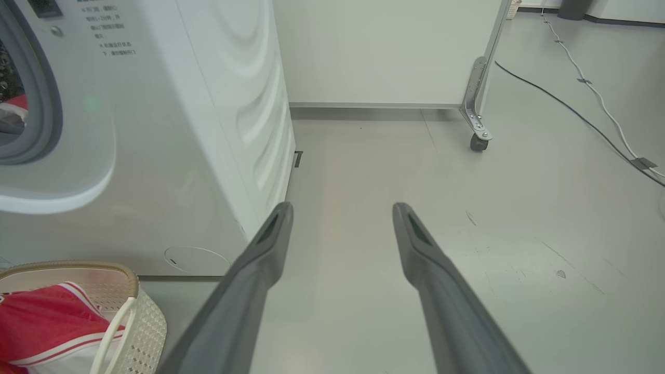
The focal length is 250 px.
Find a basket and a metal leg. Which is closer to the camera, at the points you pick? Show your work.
Basket: at (107, 279), depth ≈ 39.7 cm
Metal leg: at (481, 136), depth ≈ 75.3 cm
Compare the depths: 39.7 < 75.3
Closer to the camera: basket
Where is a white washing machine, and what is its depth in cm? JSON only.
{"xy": [146, 160], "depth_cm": 28.7}
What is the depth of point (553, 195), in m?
0.654
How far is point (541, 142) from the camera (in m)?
0.819
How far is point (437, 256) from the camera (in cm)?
8.2
